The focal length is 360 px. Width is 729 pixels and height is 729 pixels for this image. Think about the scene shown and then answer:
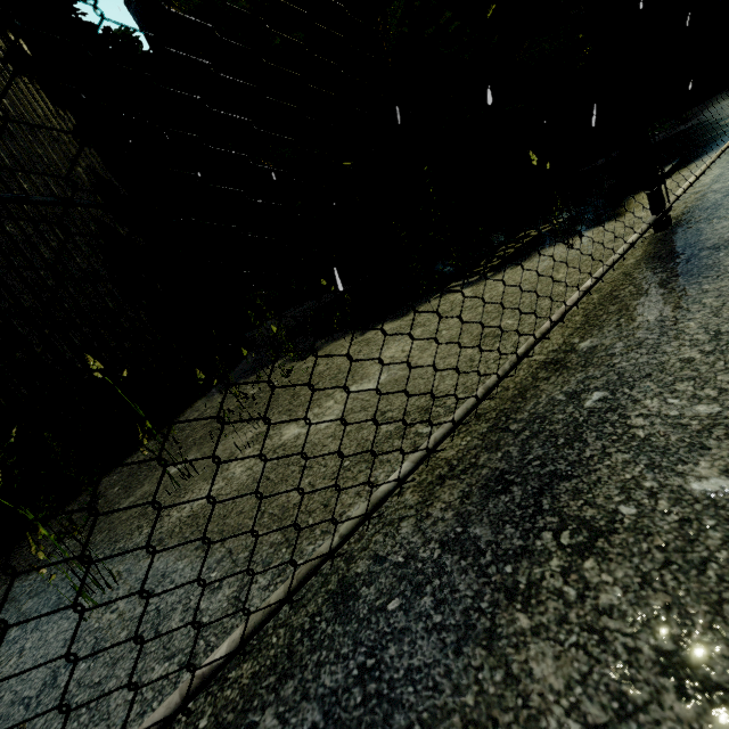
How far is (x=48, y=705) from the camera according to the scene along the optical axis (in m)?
1.15

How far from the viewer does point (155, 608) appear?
52.2 inches

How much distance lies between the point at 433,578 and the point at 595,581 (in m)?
0.35

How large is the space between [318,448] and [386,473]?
1.92ft

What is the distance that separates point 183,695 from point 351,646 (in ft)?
1.25

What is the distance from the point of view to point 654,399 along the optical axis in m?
1.09

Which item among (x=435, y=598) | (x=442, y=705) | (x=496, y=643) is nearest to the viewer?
(x=442, y=705)

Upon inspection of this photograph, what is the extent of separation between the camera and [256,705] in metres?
0.83

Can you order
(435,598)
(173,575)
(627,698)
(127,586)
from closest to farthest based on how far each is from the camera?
1. (627,698)
2. (435,598)
3. (173,575)
4. (127,586)

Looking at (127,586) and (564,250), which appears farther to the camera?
(564,250)

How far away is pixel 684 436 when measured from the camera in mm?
938

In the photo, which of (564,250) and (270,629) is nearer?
(270,629)

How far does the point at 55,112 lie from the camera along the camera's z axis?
5.13 meters

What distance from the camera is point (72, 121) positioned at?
214 inches

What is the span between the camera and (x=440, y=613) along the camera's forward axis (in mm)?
814

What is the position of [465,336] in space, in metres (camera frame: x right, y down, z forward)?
(0.64, -0.18, 2.31)

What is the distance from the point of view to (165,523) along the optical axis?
1952mm

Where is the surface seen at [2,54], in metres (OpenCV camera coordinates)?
(-4.61, -3.96, 4.65)

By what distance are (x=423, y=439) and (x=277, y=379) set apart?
8.68 ft

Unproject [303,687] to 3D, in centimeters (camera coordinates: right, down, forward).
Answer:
(-14, 72, 81)

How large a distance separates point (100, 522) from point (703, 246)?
392 centimetres

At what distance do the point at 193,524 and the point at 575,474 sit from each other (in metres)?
1.69

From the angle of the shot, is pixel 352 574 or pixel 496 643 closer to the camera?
pixel 496 643
